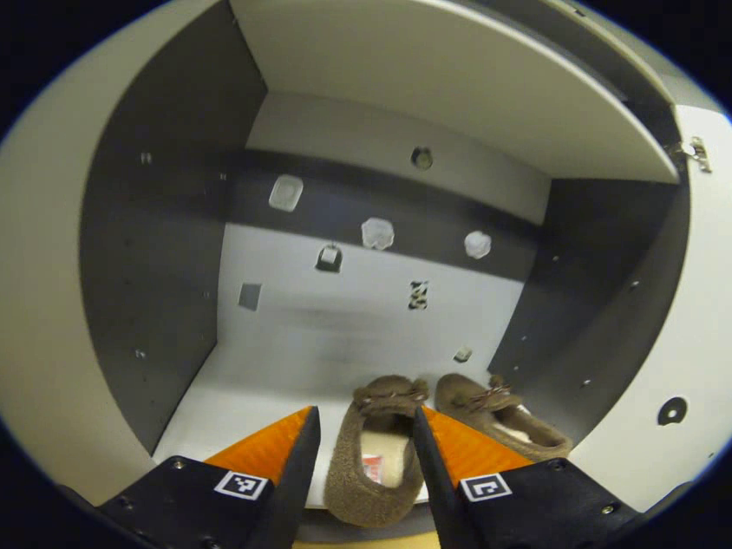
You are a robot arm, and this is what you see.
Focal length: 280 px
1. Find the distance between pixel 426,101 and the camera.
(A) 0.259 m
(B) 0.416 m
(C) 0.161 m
A
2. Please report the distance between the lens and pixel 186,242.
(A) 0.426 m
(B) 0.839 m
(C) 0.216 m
C
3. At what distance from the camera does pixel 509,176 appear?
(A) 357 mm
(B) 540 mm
A
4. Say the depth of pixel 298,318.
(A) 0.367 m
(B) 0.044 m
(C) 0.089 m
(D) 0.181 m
A
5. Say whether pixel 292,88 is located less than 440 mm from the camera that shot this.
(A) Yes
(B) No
A
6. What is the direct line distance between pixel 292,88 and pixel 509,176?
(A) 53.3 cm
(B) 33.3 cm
B
